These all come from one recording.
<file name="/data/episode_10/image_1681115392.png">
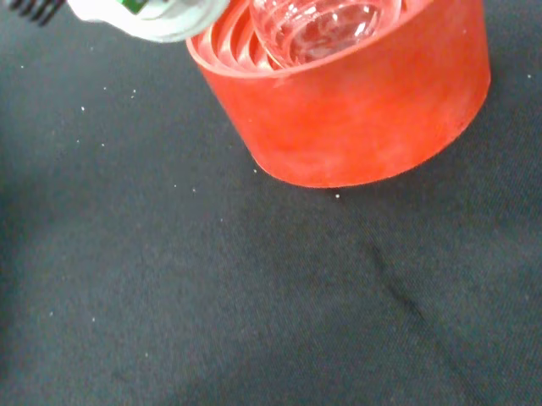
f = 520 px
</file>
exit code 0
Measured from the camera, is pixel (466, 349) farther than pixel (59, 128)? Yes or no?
No.
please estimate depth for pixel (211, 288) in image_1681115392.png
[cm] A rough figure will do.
Approx. 17 cm.
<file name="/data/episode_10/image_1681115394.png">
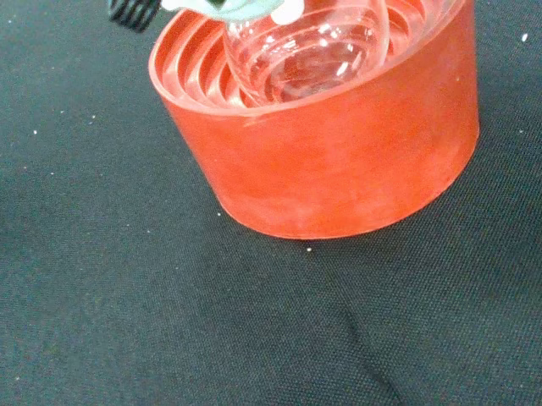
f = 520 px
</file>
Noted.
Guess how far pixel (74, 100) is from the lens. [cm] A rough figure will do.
Approx. 26 cm.
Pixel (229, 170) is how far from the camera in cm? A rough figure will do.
Approx. 15 cm.
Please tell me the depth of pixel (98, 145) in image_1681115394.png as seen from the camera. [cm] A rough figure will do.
Approx. 23 cm.
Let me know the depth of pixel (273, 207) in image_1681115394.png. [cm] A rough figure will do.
Approx. 15 cm.
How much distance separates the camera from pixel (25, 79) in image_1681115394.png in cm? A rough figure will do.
Approx. 29 cm.
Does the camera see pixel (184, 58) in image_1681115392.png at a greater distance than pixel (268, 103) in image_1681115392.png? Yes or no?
Yes.
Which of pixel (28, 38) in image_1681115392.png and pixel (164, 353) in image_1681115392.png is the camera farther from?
Pixel (28, 38) in image_1681115392.png.
